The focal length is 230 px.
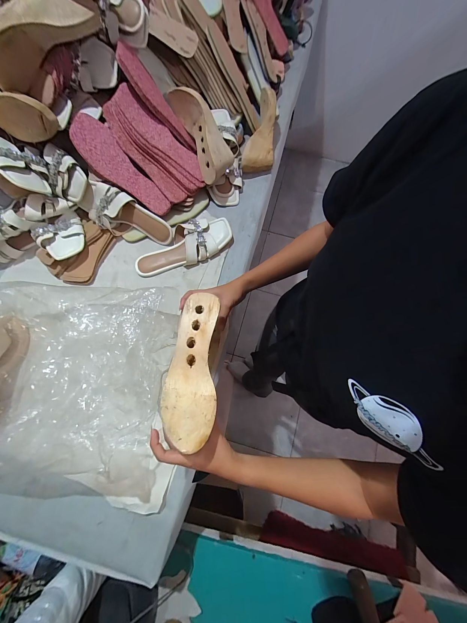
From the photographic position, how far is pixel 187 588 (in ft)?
1.65

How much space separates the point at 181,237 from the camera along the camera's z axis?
57.7 centimetres

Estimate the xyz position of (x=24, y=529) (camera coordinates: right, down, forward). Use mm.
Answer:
(-369, 385, 411)

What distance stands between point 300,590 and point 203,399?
525mm

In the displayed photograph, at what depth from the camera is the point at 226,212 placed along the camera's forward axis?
614 millimetres

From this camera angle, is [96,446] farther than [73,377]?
No

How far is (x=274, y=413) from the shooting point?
120.1cm

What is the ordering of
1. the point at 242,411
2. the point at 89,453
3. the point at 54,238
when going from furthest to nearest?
the point at 242,411
the point at 54,238
the point at 89,453

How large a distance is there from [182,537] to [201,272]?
607 mm

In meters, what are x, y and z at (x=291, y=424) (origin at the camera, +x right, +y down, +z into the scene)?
(0.292, 0.573, 1.177)

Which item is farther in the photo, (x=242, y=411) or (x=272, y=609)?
(x=242, y=411)

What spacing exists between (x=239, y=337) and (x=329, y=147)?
4.249ft

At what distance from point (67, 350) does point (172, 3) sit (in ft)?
2.46

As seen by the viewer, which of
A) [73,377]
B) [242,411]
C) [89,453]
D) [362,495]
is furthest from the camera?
[242,411]

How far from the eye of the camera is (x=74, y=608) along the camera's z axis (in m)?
0.38

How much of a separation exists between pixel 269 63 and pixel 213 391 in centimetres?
88.5

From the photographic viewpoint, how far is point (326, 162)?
1.53 metres

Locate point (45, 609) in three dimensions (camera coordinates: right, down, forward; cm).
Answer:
(-29.0, 45.9, 35.9)

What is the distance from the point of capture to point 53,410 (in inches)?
17.03

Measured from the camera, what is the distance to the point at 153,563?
0.40 m

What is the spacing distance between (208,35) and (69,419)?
84.5 centimetres

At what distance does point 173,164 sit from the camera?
1.803 ft

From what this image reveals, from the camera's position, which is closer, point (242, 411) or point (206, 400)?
point (206, 400)
